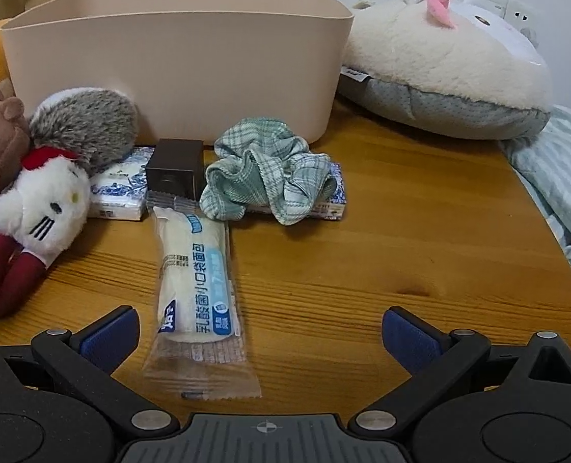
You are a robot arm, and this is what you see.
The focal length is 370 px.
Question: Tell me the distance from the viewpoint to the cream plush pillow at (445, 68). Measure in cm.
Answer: 28.9

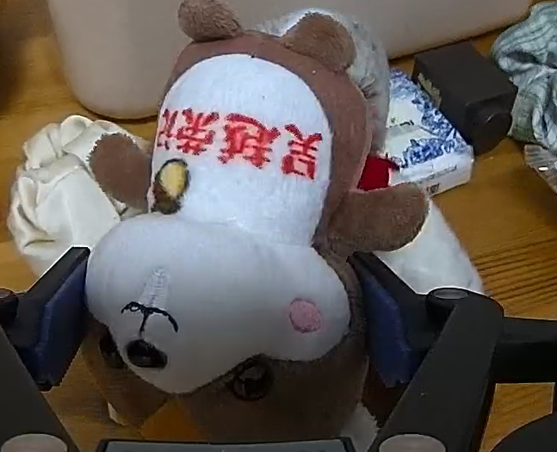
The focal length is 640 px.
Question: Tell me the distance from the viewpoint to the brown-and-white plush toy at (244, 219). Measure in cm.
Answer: 11.8

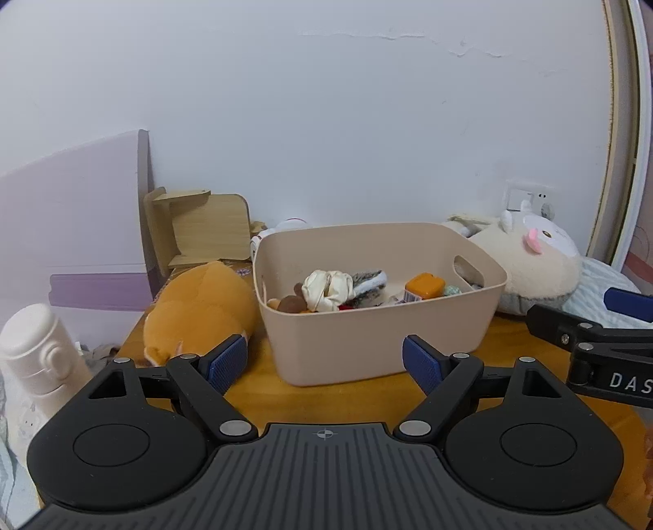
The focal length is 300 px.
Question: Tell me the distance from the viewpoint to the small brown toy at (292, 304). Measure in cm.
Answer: 35.5

